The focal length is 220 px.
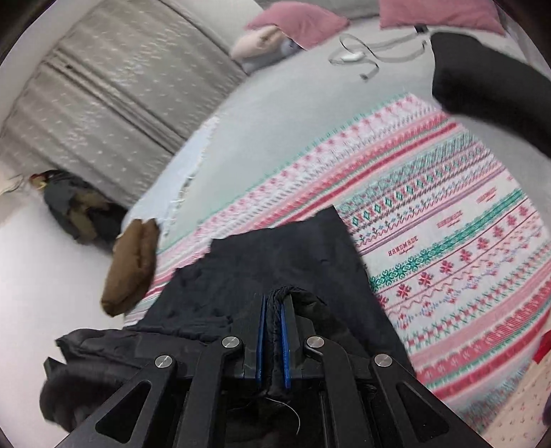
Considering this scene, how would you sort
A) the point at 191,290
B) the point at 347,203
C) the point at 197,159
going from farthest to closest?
the point at 197,159, the point at 191,290, the point at 347,203

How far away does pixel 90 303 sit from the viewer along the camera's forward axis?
1.017 metres

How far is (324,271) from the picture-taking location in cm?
23.3

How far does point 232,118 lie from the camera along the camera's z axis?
86.2 cm

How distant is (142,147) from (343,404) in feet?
7.332

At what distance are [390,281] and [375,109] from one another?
33.1cm

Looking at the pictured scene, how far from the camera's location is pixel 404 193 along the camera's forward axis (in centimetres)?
23.9

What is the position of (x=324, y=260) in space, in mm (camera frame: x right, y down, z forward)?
(56, 41, 240)

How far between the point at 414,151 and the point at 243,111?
0.765 metres

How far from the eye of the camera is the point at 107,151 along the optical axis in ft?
4.916

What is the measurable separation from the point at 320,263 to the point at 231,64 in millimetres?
2516

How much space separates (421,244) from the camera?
196mm

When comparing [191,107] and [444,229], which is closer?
[444,229]

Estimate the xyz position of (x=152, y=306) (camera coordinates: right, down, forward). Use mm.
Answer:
(-281, 182, 411)

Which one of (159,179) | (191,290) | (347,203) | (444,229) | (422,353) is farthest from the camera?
(159,179)

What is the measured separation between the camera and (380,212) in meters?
0.249

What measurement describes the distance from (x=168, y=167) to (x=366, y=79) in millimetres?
1128

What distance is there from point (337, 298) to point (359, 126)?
310 mm

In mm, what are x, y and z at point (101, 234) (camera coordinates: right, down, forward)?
(-1524, 55, 1462)

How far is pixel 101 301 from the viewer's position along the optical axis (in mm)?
492

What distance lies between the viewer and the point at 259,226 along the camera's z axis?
37.0 centimetres

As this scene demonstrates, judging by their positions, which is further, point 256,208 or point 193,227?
point 193,227

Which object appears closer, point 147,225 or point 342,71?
point 342,71
